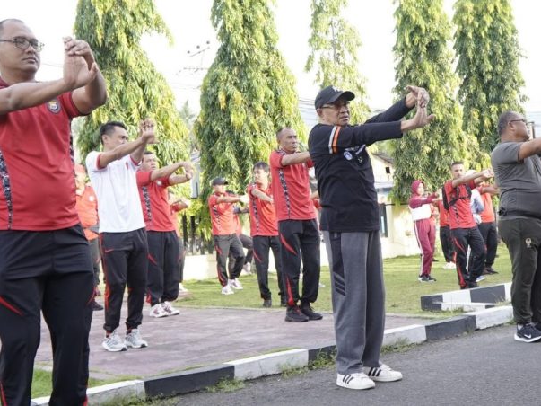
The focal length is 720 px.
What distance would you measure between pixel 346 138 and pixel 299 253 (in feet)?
12.2

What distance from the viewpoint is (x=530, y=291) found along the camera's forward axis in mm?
6379

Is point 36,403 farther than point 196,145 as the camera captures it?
No

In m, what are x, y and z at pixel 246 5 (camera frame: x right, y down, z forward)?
(-0.66, -5.32, 19.36)

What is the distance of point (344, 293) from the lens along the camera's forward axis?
16.5ft

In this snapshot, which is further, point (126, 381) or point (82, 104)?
point (126, 381)

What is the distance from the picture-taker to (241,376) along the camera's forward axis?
5.22 m

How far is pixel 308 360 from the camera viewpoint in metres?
5.68

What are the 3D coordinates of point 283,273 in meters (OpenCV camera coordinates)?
(0.16, 0.82, 8.38)

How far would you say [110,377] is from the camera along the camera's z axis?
16.5 ft

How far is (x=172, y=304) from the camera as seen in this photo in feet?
36.3

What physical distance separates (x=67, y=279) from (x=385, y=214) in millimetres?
22154

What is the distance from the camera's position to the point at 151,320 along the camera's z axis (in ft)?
29.3

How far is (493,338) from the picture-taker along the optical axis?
6527mm

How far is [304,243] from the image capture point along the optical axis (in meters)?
8.41

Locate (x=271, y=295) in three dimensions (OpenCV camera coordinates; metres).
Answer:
(0.01, 1.44, 11.22)

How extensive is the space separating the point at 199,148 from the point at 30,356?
17.0 metres

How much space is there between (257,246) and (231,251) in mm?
3975

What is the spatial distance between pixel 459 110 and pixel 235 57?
10.4 metres

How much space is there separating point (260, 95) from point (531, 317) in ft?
44.8

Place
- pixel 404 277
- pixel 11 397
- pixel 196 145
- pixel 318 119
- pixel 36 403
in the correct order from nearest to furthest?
pixel 11 397 < pixel 36 403 < pixel 318 119 < pixel 404 277 < pixel 196 145

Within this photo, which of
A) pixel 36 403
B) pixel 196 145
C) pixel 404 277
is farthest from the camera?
pixel 196 145

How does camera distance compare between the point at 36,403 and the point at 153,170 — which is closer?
the point at 36,403
